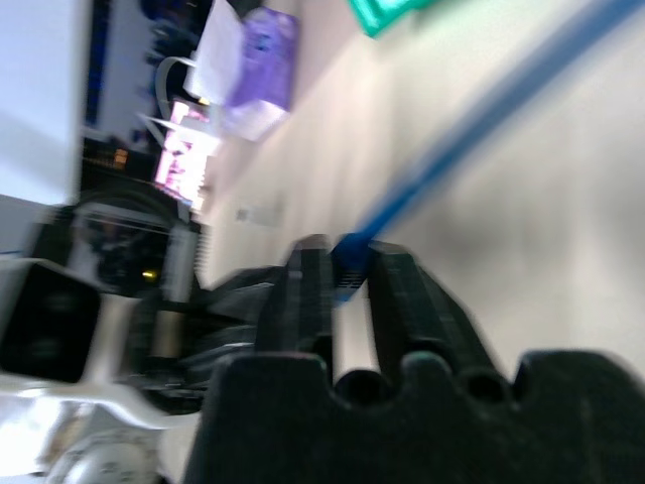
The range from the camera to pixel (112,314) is 17.9 centimetres.
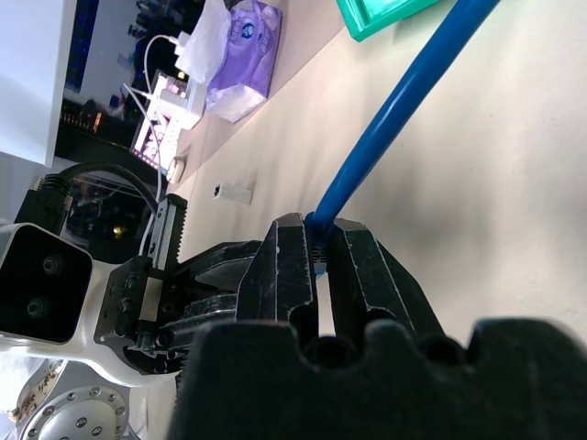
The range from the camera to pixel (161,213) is 18.6 centimetres.
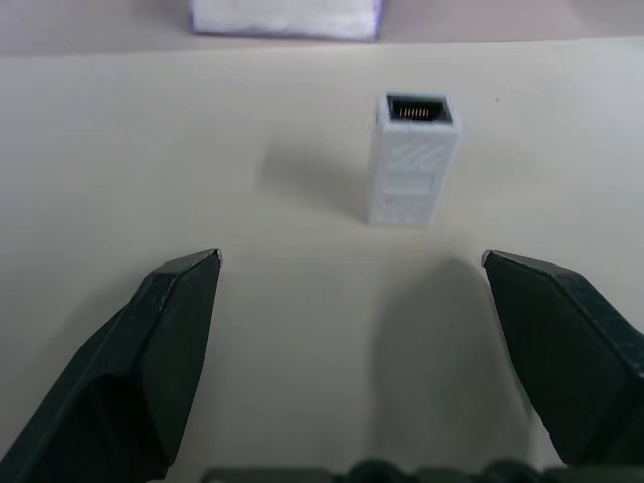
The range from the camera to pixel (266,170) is 12.3 centimetres.
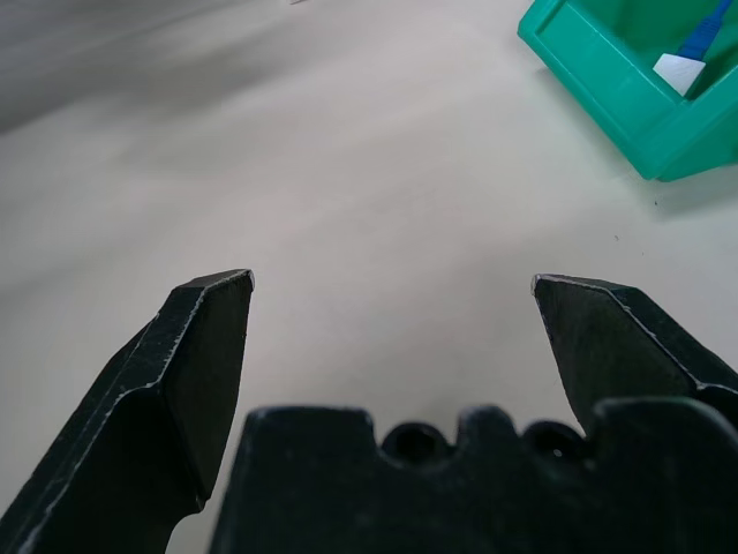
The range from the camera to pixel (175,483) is 6.4 centimetres.
